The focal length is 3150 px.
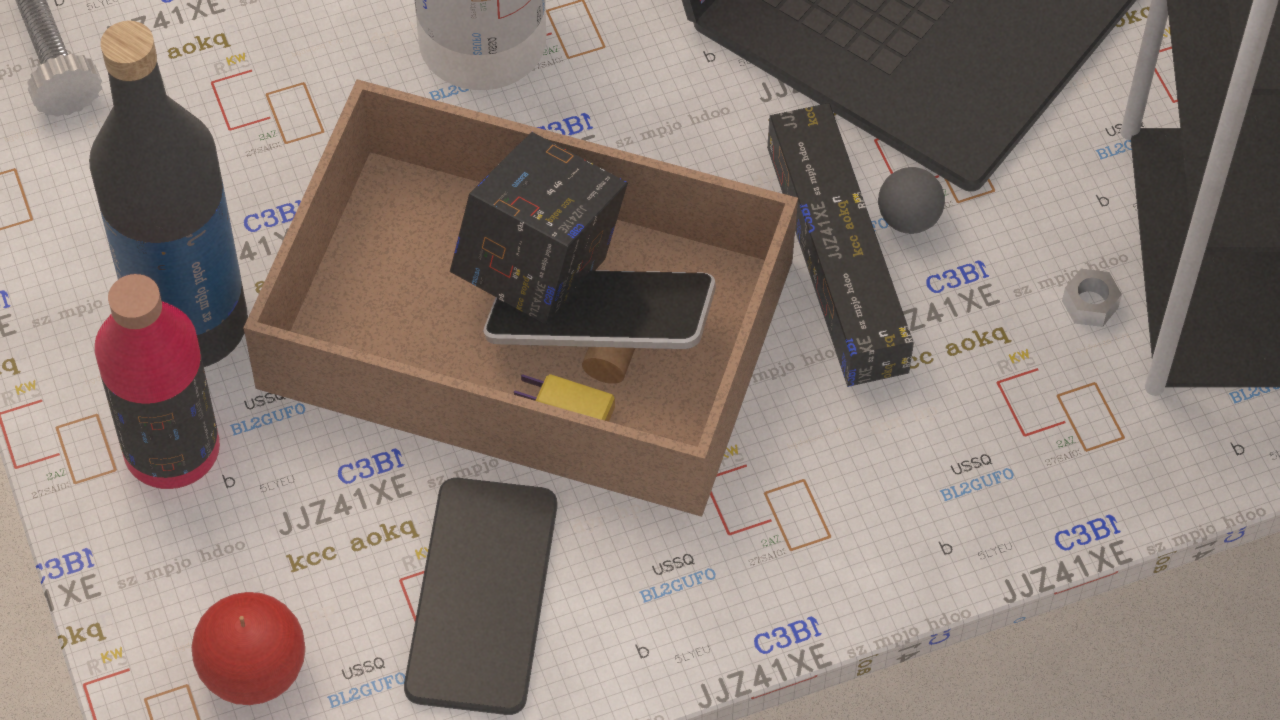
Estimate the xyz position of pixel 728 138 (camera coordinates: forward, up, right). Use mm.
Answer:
(2122, 149, 60)

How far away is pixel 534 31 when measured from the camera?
2.12 meters

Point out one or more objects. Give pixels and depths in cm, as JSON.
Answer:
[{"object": "box", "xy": [537, 226], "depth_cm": 195.8}]

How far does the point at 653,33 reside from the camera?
7.108 feet

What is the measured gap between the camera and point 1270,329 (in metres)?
2.04

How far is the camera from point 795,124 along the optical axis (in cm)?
208.0

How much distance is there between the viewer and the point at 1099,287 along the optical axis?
2.05 m

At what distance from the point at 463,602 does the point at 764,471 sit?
0.21 m

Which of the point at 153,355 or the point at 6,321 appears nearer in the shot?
the point at 153,355

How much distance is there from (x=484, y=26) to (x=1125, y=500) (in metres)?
0.52

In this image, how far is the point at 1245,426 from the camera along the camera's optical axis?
2.01 m

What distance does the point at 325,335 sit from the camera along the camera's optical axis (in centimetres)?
203.7

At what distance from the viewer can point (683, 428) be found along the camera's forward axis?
6.571ft

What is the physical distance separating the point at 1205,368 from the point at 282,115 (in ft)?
2.09

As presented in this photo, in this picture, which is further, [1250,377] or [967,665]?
[967,665]

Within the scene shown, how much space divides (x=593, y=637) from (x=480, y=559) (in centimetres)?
8.6

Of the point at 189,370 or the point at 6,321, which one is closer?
the point at 189,370

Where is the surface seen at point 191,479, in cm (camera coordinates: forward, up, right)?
(197.9, -7.5, -28.2)
